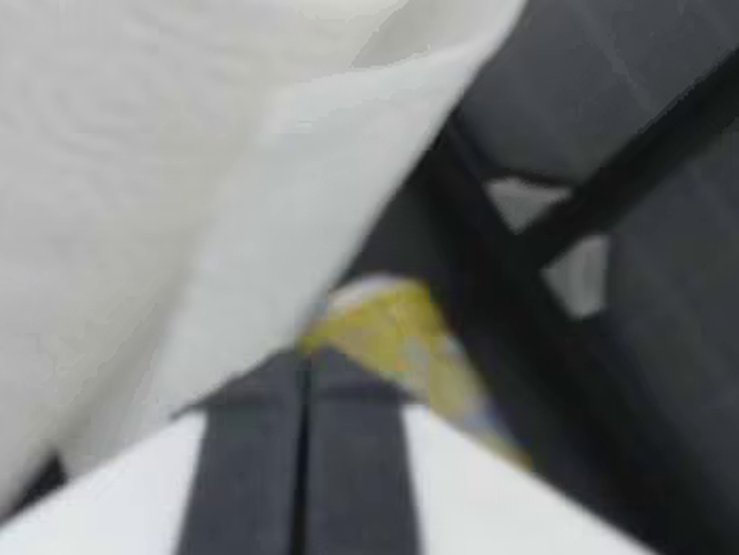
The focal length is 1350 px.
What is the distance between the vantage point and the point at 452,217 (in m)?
0.679

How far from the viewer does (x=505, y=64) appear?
2.381 ft

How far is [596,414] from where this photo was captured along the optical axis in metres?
0.652

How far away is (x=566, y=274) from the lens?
27.25 inches
